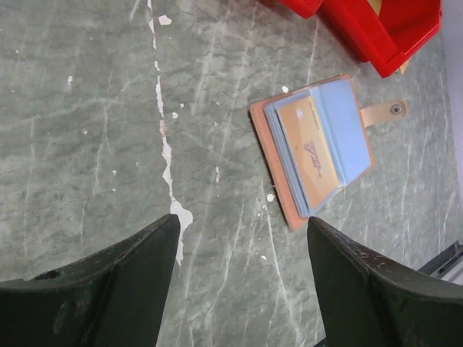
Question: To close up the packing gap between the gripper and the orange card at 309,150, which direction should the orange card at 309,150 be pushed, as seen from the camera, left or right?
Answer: Left.

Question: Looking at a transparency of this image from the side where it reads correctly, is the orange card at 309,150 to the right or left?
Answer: Right.

